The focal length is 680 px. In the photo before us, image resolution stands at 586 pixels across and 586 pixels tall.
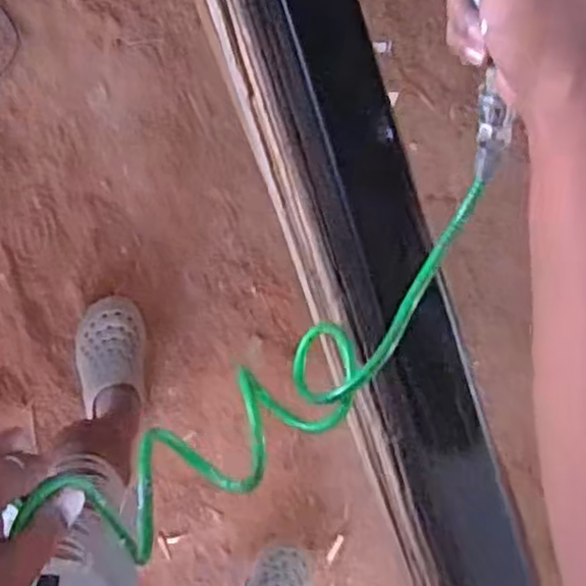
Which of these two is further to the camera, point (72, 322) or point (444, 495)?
point (72, 322)

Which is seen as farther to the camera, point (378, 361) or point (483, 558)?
point (483, 558)

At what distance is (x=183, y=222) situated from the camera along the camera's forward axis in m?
1.303

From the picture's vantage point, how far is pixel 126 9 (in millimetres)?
1185

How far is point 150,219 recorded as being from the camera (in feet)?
4.228

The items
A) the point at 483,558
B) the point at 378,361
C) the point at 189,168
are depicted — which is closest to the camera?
the point at 378,361

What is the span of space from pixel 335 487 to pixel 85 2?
106.2 centimetres

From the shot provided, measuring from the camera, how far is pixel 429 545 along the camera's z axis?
66.7 centimetres

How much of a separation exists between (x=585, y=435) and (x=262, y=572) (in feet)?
3.712

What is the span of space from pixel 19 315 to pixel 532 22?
1.112 metres

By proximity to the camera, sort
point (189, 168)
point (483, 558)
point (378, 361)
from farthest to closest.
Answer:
point (189, 168)
point (483, 558)
point (378, 361)

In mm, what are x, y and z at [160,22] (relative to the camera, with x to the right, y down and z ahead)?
(-251, -509, 1202)

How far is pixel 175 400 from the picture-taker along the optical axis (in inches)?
51.79

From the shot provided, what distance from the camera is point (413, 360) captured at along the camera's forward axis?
0.623 metres

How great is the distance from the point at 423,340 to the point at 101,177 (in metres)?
0.835

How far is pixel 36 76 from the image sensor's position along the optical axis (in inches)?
46.55

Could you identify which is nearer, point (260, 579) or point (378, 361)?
point (378, 361)

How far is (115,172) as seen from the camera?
4.134 feet

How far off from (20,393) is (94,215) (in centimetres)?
35.7

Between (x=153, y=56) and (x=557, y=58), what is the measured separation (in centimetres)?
100.1

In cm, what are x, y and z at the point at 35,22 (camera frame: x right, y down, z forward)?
(-47.7, -49.7, 115.1)

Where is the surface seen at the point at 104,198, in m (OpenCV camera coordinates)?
(-0.365, -0.184, 1.261)

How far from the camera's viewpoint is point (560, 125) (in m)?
0.373
